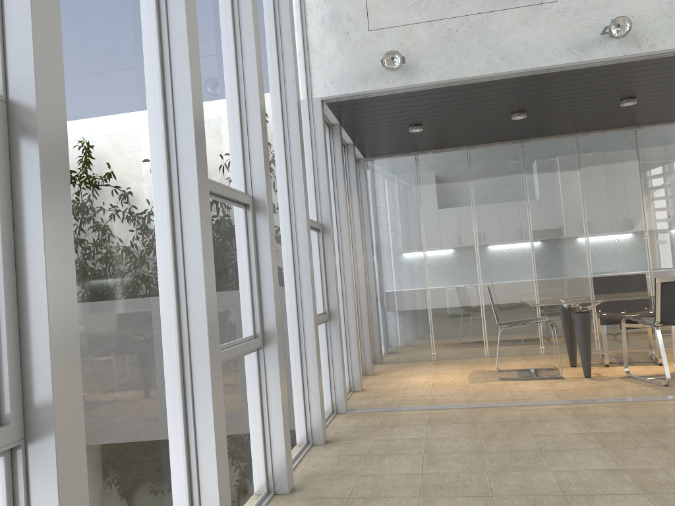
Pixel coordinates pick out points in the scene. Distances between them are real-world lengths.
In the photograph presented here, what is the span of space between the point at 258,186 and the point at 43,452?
2.04m

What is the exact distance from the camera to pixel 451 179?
7541 millimetres

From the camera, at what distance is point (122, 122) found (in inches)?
78.6

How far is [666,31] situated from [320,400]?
3.87 meters

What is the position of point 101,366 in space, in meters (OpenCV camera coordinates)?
(-0.71, 0.34, 1.75)

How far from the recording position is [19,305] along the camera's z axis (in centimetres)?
138

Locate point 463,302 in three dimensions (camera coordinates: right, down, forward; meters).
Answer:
(1.61, 0.63, 7.46)

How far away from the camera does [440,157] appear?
757 centimetres

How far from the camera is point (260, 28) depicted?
12.4ft

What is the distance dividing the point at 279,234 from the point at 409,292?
159 inches

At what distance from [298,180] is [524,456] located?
2.28m

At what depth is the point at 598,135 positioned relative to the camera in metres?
7.24

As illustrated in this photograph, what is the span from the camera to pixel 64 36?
1714 mm

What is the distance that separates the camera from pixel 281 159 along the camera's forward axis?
4025 mm

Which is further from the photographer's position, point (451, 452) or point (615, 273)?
point (615, 273)

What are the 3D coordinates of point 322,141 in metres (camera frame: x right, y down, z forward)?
(-0.13, -0.95, 5.02)

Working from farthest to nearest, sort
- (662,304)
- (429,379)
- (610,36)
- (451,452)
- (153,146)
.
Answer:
(429,379), (662,304), (610,36), (451,452), (153,146)

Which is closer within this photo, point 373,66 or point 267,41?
point 267,41

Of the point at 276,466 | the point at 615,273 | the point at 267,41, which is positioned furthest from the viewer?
the point at 615,273

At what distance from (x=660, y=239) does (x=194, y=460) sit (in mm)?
6607

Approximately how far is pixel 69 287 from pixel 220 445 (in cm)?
108

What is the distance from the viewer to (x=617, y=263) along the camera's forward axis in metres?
7.14

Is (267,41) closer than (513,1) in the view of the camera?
Yes
